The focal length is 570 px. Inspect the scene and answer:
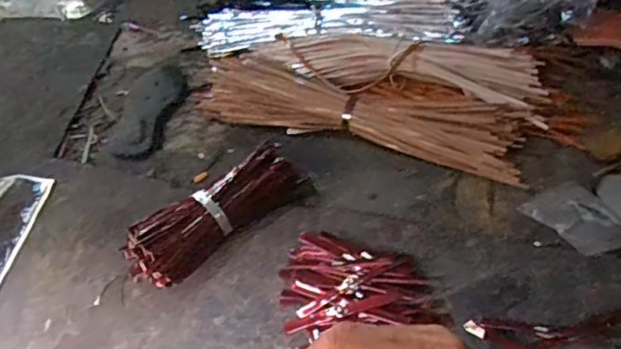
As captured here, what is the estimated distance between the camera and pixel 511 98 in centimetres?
93.9

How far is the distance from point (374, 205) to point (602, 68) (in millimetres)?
511

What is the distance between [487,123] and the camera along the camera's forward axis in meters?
0.916

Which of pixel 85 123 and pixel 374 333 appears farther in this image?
pixel 85 123

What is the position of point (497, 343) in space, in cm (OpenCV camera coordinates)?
(21.9, 19.8, 67.1)

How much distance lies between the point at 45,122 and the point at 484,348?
82.2 cm

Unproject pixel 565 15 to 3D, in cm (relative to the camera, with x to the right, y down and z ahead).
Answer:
(44.6, -27.8, 100.1)

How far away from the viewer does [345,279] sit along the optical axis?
0.714 meters

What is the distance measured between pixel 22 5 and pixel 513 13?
1091 millimetres

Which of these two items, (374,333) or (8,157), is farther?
(8,157)

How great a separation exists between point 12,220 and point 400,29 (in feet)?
2.236

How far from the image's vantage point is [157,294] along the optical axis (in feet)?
2.485

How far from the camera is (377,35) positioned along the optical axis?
99.1cm

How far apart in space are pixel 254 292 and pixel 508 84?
54.5 cm

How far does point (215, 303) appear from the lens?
0.749 meters

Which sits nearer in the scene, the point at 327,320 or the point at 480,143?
the point at 327,320

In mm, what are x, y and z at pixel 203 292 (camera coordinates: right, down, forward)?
(-142, 157, 761)

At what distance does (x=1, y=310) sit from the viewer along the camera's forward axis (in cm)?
74.9

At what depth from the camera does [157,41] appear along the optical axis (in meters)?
1.189

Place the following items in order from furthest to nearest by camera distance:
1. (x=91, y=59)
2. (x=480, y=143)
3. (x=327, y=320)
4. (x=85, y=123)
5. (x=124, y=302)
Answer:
(x=91, y=59) > (x=85, y=123) > (x=480, y=143) > (x=124, y=302) > (x=327, y=320)

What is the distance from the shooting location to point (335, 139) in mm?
938

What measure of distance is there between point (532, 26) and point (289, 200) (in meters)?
0.560

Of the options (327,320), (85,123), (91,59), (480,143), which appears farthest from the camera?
(91,59)
